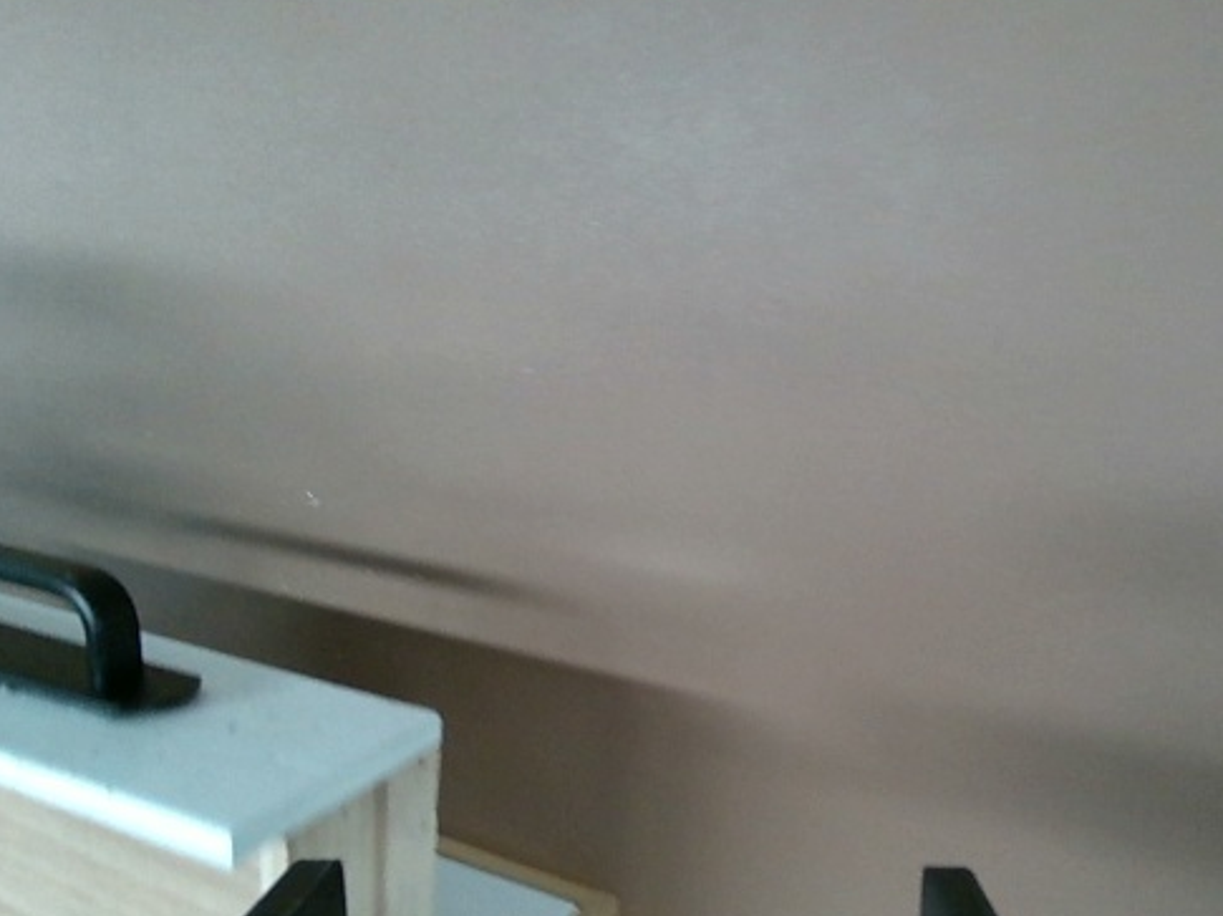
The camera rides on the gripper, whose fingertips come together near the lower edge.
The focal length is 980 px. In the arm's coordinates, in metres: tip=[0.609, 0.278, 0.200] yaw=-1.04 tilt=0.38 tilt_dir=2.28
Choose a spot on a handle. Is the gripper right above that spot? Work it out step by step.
Handle: pixel (114, 672)
Where the gripper would land: (876, 605)
Gap right in the picture: about -0.173 m
Gap up in the picture: about 0.006 m (as if seen from straight overhead; perspective puts the point's pixel below the landing spot)
Picture right, in the arm's axes = (cos(yaw), sin(yaw)) = (cos(-1.04), sin(-1.04)) = (0.506, -0.862)
Picture up, in the arm's axes = (-sin(yaw), cos(yaw)) = (0.862, 0.506)
Move = gap right * picture right + gap up * picture up = -0.173 * (0.506, -0.862) + 0.006 * (0.862, 0.506) = (-0.082, 0.152) m
Target = tip + move = (0.609, 0.278) + (-0.082, 0.152) = (0.527, 0.430) m
Length of the move = sqrt((-0.082)^2 + 0.152^2) = 0.173 m
Lined up (within 0.02 m)? 0.173 >= 0.02, so no
